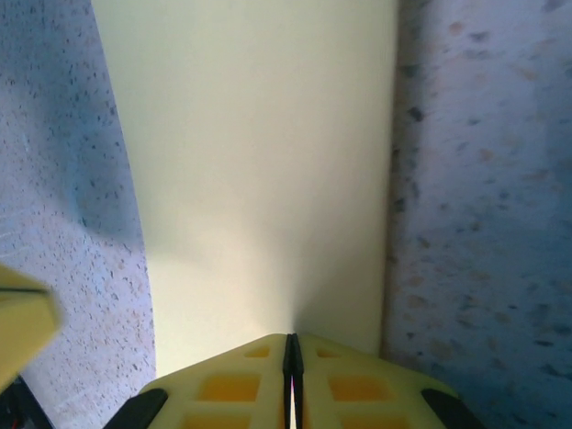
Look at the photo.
Between pixel (410, 155) and pixel (219, 119), which is at greater depth?
Pixel (219, 119), by depth.
If I'm looking through this camera, how far away is pixel (244, 299)?
I'd say 105 millimeters.
Of pixel (398, 177) and pixel (203, 129), which lies nearer to the camera?
Pixel (398, 177) is closest.
What depth would a depth sensor at the camera report for pixel (340, 260)?
Around 80 millimeters.
Depth of pixel (297, 160) from the viewer?
I'd say 81 millimeters.
Please determine how far apart pixel (410, 155) and pixel (340, 260) are.
roughly 28 millimeters
how far between pixel (297, 160) and pixel (219, 119)
About 27 millimeters apart.
